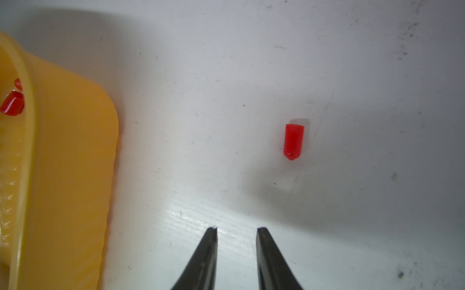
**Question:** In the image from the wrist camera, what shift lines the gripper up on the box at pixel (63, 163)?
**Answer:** 10.4 cm left, 3.4 cm up

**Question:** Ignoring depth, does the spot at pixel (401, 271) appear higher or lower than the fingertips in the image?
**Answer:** lower

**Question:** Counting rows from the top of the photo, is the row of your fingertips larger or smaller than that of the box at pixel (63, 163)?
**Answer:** larger

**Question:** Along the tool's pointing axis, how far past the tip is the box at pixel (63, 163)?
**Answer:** 2.0 cm

